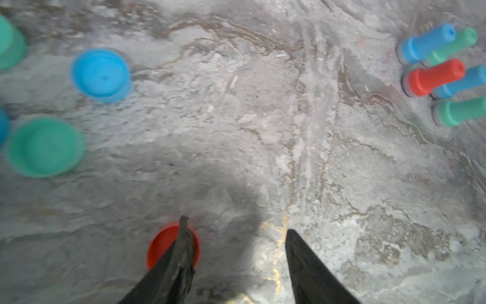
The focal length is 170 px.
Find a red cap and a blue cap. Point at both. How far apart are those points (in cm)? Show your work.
Red cap: pixel (161, 243), depth: about 9.2 cm
Blue cap: pixel (100, 72), depth: about 9.1 cm
Gap across the image: about 9.1 cm
Depth gap = 9.2 - 9.1 = 0.1 cm
Distance = sqrt(gap across the image^2 + depth gap^2) = sqrt(9.1^2 + 0.1^2) = 9.1 cm
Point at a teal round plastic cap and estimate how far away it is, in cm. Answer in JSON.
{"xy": [46, 146], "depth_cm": 8.0}
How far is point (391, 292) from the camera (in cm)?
13.3
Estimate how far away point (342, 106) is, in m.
0.14
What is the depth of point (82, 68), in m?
0.09
